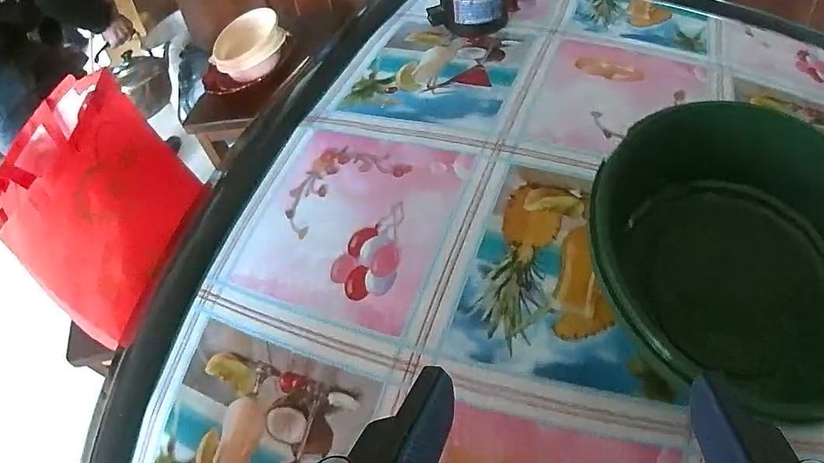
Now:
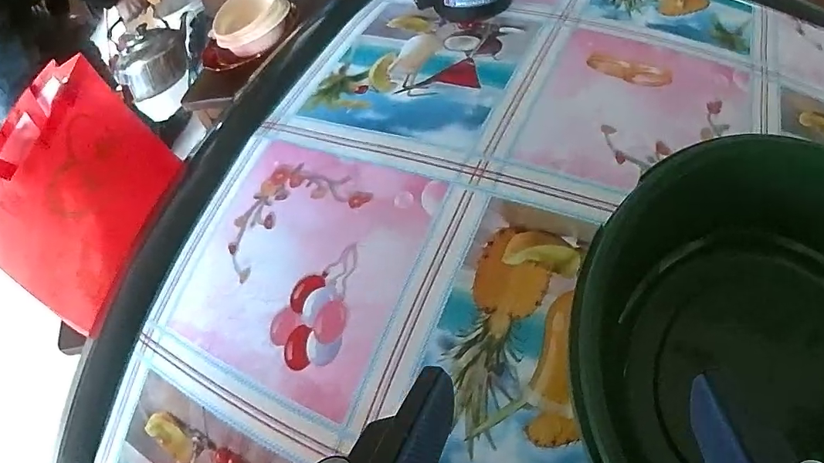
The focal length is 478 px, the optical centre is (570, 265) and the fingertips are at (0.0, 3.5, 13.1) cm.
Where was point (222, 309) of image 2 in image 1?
[283, 260]
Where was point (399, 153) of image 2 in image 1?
[430, 135]
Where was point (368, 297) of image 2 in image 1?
[416, 240]
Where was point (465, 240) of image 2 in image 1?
[492, 195]
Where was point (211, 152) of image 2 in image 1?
[259, 142]
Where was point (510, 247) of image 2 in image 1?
[529, 198]
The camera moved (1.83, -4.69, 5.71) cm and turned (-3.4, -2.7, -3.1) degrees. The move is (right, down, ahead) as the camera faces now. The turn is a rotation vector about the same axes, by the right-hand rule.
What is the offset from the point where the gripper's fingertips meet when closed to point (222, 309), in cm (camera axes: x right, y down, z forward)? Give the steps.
Match in image 1: (283, 260)
Lens distortion: too large to triangulate
Depth by eye: about 18.8 cm
Right of the camera: about -17.1 cm
Down from the camera: about 2.2 cm
Offset = (right, down, depth) - fingertips = (-17.1, 2.2, 18.8) - (0.0, 3.5, 13.1) = (-17.1, -1.3, 5.7) cm
Between the fingers? no
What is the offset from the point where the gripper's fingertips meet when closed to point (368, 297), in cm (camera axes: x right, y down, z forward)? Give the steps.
Match in image 1: (416, 240)
Lens distortion: small
Without the rotation = (416, 240) rotated by (3.4, 2.7, 3.1) degrees = (442, 204)
Shift in y = 204 - 297 = -93 px
Pixels from centre = 204 - 265 = -61 px
Depth = (focal length * move down - pixels from centre * move ahead) / shift = (478 * (-4.69) - (-61) * 5.71) / (-93) = (-2241.82 - (-348.31)) / (-93) = -1893.51 / (-93) = 20.4 cm
Right of the camera: about -9.2 cm
Down from the camera: about 1.5 cm
Offset = (right, down, depth) - fingertips = (-9.2, 1.5, 20.4) - (0.0, 3.5, 13.1) = (-9.2, -2.0, 7.3) cm
Between the fingers? no
